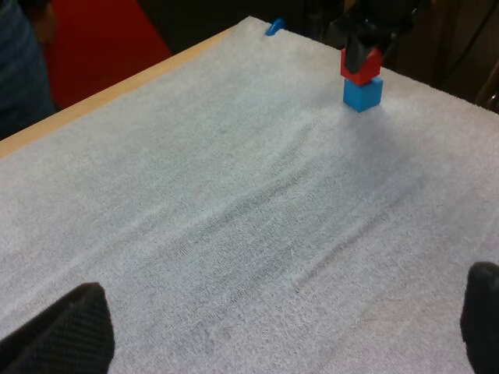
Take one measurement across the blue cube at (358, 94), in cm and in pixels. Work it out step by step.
Real size ≈ 5.3 cm
Opposite edges: (344, 96), (381, 93)
Apparent size = √((381 - 344)² + (96 - 93)²) = 37 px
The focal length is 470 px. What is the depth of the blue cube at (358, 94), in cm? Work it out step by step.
Depth = focal length · real size / apparent size = 470 · 5.3 / 37 = 67.3 cm
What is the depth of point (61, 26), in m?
0.97
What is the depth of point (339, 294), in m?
0.48
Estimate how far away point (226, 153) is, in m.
0.65
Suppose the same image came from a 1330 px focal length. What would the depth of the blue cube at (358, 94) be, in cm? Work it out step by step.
Depth = focal length · real size / apparent size = 1330 · 5.3 / 37 = 190.5 cm
